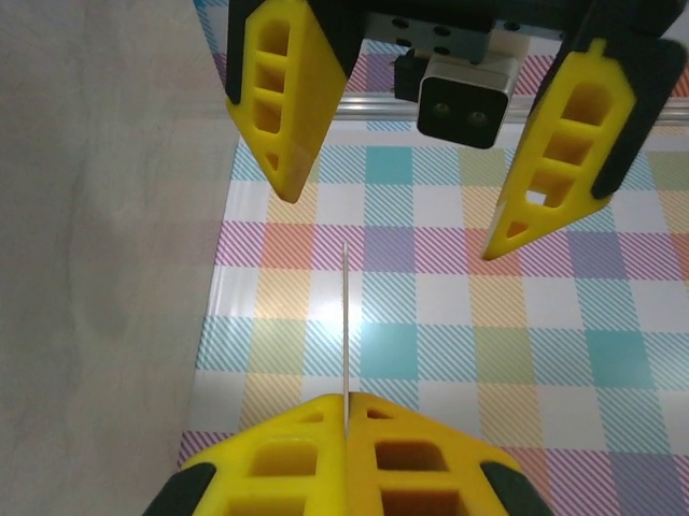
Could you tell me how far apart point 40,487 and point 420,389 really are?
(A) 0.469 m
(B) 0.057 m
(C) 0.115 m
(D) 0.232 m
A
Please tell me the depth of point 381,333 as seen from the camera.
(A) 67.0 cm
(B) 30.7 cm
A
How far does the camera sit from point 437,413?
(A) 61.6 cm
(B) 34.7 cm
A
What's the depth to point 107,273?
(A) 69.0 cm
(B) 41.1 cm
B
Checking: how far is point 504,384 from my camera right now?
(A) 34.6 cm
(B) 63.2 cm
B
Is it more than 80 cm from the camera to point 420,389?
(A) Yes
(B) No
B
